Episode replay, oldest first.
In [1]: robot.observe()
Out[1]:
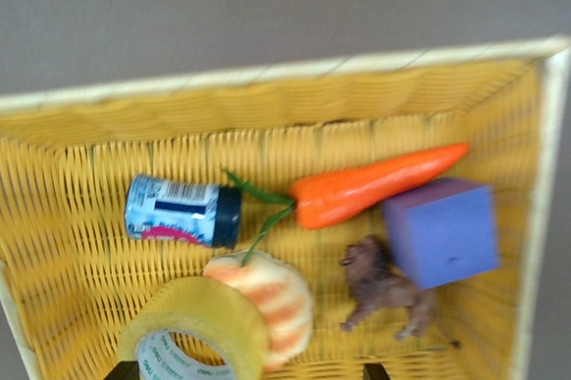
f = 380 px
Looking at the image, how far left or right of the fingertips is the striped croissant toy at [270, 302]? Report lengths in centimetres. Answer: 0.5 right
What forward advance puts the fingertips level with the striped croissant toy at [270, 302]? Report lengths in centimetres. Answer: 13.2
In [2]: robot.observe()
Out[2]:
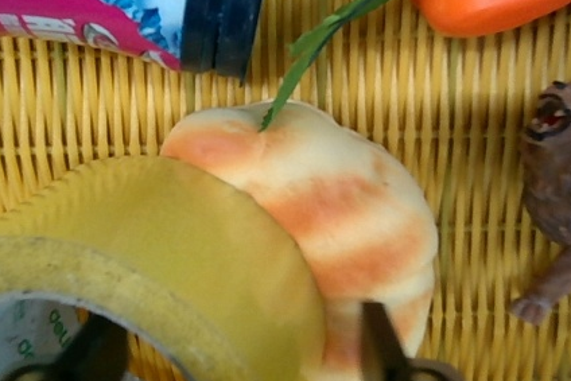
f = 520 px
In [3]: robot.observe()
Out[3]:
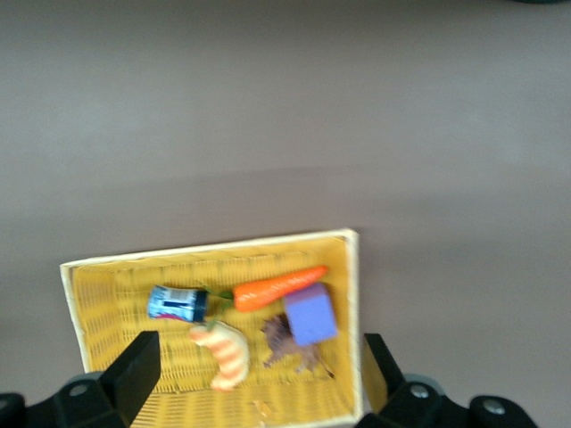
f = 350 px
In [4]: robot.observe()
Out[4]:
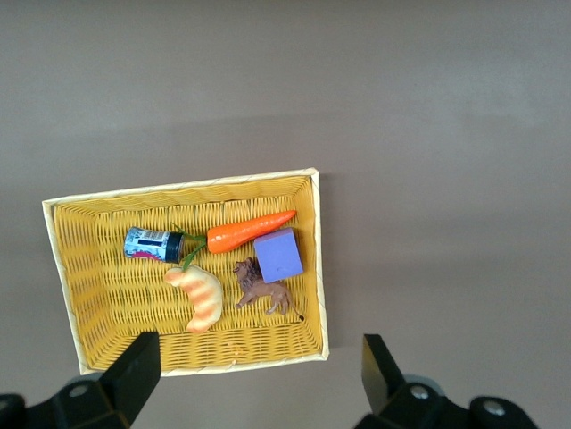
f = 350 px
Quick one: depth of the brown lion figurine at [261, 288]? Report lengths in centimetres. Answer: 53.1
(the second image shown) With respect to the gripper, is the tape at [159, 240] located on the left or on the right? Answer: left
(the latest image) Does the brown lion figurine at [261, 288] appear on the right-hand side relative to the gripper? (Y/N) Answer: N
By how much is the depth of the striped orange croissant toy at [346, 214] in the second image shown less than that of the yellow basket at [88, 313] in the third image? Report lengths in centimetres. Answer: 33.4
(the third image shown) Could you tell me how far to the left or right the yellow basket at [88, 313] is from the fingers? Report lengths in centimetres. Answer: 26.5 left
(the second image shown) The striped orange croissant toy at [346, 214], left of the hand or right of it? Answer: right
